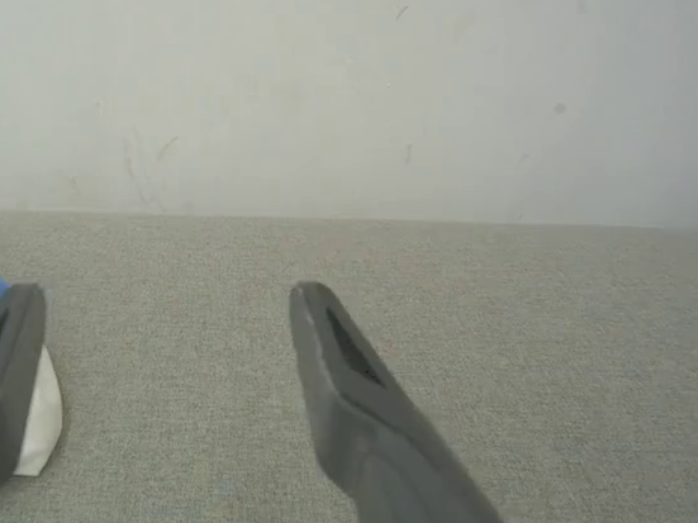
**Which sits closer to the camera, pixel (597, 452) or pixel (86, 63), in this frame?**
pixel (597, 452)

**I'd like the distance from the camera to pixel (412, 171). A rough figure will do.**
around 63 cm

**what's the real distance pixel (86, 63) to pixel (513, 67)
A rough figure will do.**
around 38 cm

